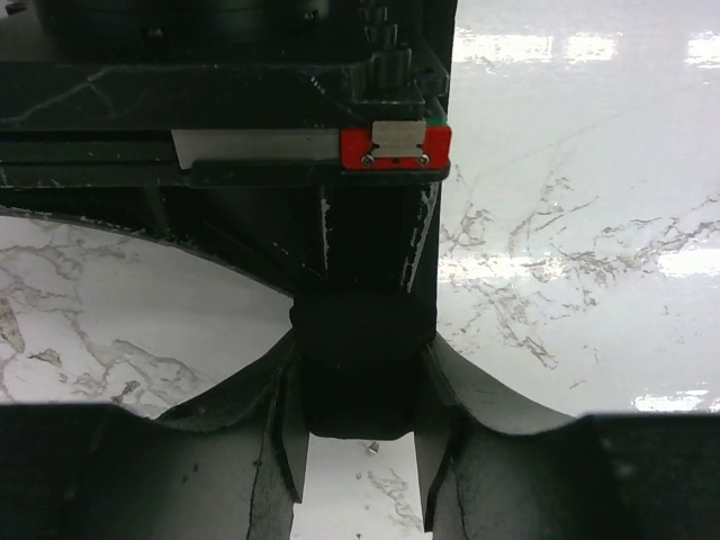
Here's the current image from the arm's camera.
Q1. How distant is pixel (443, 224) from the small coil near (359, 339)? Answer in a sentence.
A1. That's roughly 2.5 inches.

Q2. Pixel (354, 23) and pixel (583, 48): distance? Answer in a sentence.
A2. I'd say 4.0 inches.

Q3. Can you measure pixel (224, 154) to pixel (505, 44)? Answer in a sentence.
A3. My estimate is 4.5 inches.

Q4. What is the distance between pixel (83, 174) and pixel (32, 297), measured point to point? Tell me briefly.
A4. Roughly 4.0 inches.

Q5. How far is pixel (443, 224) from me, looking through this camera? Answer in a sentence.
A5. Pixel (443, 224) sits about 6.3 inches away.

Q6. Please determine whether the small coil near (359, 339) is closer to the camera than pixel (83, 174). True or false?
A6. False.

